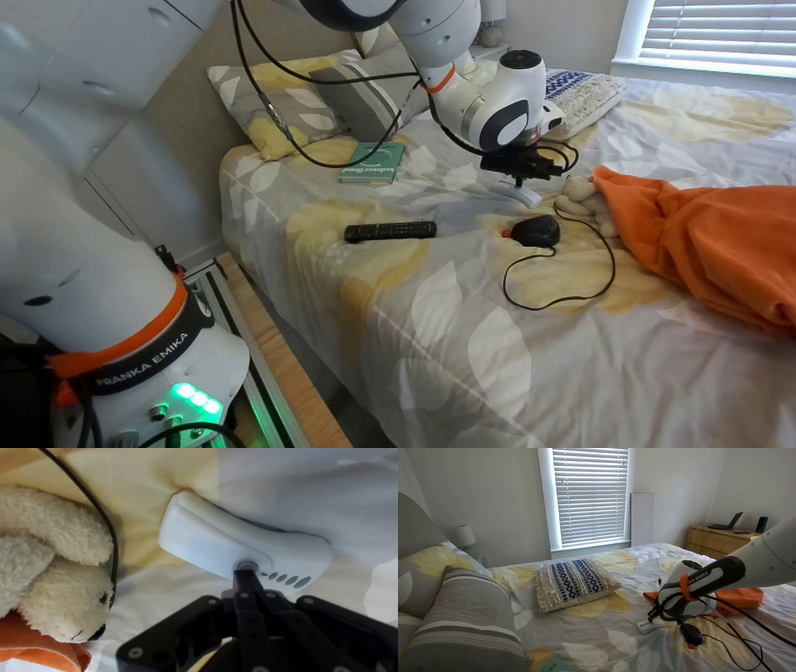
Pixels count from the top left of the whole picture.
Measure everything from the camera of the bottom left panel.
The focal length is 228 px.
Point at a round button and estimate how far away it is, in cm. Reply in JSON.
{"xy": [248, 565], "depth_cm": 16.0}
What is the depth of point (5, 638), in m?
0.15
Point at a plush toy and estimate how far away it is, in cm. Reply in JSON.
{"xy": [61, 572], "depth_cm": 14.7}
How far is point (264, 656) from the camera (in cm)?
7.4
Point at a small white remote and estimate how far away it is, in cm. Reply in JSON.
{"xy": [202, 532], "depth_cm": 14.8}
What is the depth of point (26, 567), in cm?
12.5
